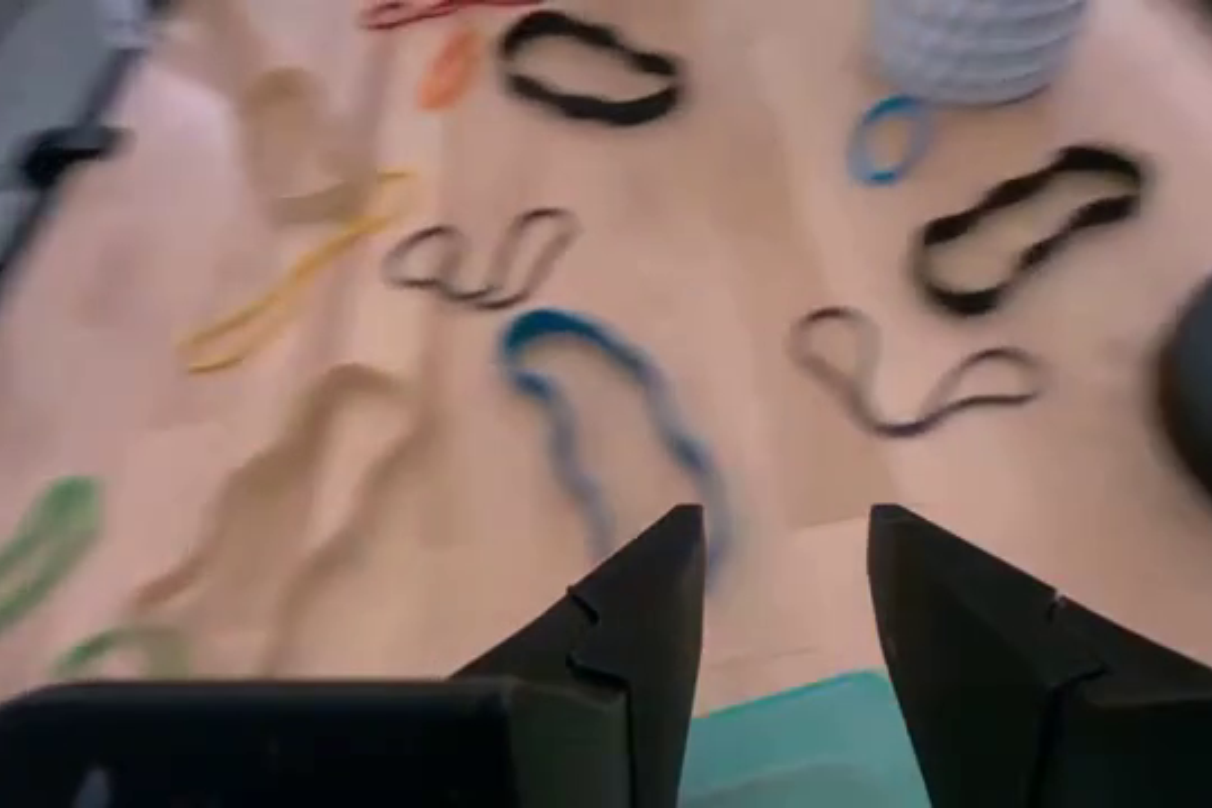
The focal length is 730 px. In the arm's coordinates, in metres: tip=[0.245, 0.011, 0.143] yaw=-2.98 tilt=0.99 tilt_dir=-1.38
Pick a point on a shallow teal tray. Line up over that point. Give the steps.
Shallow teal tray: pixel (806, 748)
Where the gripper would land: (775, 748)
Offset right in the image ≈ 0.010 m
Offset up in the image ≈ -0.001 m
Image right, in the arm's axes = (cos(yaw), sin(yaw)) = (cos(-2.98), sin(-2.98)) = (-0.987, -0.161)
Image up, in the arm's axes = (-sin(yaw), cos(yaw)) = (0.161, -0.987)
Move = offset right · image right + offset up · image up = 0.010 · (-0.987, -0.161) + (-0.001) · (0.161, -0.987) = (-0.010, -0.001) m
Target = tip + move = (0.245, 0.011) + (-0.010, -0.001) = (0.235, 0.010) m
Distance to move = √((-0.010)² + (-0.001)²) = 0.010 m
Lined up before moving (within 0.02 m)? 0.010 < 0.02, so yes
